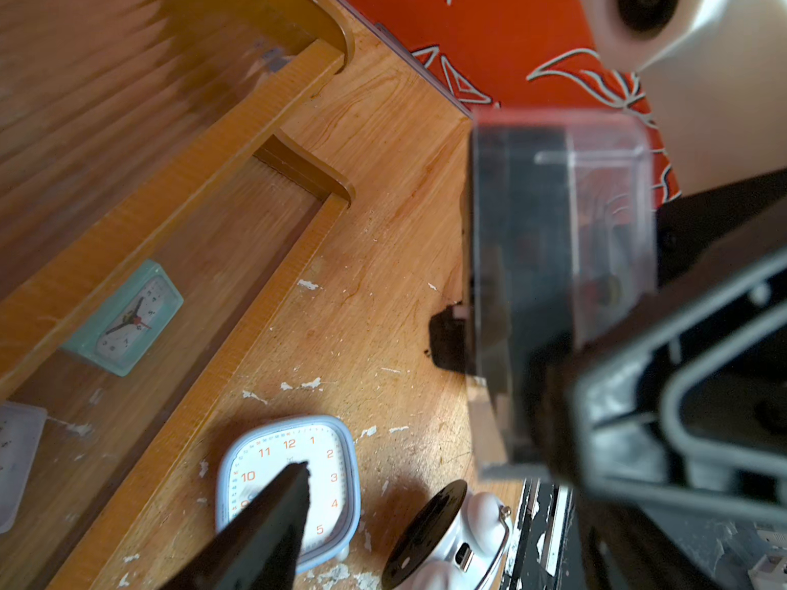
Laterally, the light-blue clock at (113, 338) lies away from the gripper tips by 0.190 metres to the left.
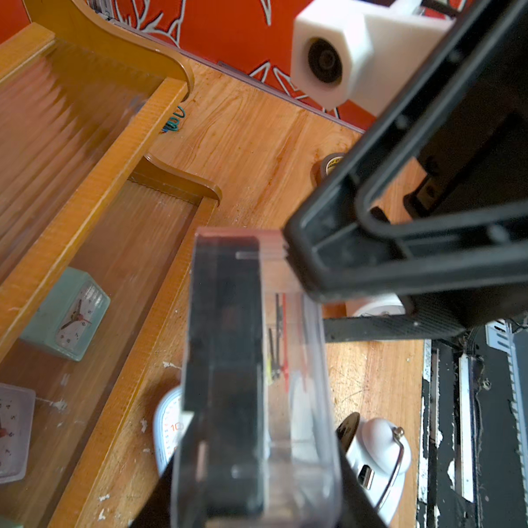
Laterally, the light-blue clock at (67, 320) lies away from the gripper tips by 0.150 metres to the left.
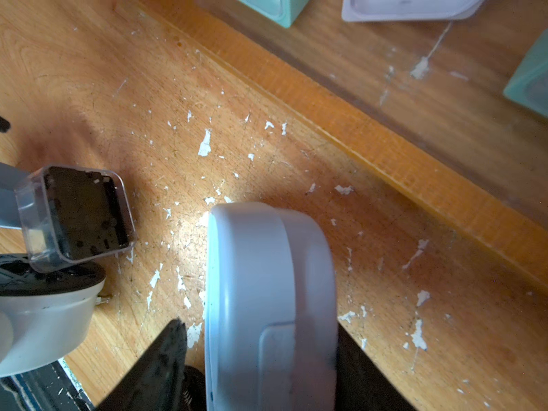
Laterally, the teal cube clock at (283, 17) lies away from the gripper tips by 0.017 metres to the right.
